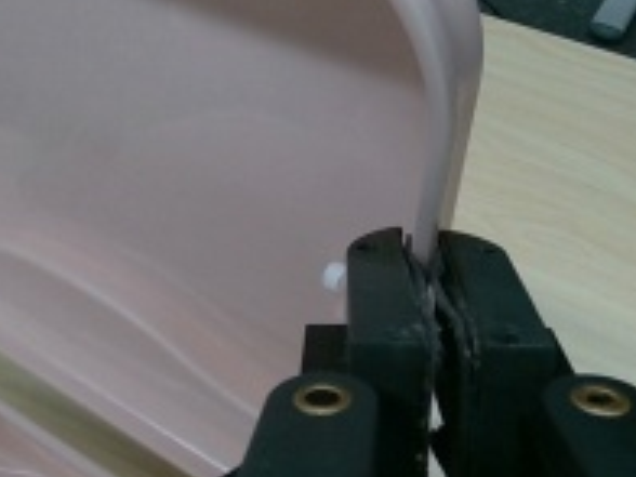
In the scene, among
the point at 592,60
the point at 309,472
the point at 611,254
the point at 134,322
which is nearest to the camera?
the point at 309,472

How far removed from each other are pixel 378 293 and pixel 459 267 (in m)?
0.014

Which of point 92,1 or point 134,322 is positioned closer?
point 92,1

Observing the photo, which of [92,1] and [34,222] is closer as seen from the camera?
[92,1]

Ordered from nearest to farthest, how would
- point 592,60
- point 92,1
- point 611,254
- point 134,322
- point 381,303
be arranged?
point 381,303 → point 92,1 → point 134,322 → point 611,254 → point 592,60

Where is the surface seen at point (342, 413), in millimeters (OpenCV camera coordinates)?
(3, 17, 69)

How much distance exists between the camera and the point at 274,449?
0.065 m

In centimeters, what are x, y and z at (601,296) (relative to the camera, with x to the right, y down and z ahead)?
(14.9, 3.1, 36.0)

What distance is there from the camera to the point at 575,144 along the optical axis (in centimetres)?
42.3

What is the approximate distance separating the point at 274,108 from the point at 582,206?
28.1cm

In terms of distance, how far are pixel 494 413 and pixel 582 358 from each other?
28.9 cm

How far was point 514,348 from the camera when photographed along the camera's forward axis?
76 mm

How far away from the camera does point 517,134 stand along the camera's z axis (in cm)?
43.1

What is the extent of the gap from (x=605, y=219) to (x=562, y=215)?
0.077 feet

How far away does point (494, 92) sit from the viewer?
455 mm

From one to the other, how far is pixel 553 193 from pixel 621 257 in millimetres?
55

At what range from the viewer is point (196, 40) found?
0.171 m

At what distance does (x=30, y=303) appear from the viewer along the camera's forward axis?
0.244 m

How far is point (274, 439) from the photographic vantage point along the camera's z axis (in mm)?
66

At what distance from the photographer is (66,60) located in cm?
19.8

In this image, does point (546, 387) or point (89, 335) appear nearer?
point (546, 387)

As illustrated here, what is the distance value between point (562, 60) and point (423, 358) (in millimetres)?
439

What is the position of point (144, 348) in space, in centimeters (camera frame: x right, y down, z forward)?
(-5.5, 3.6, 23.1)
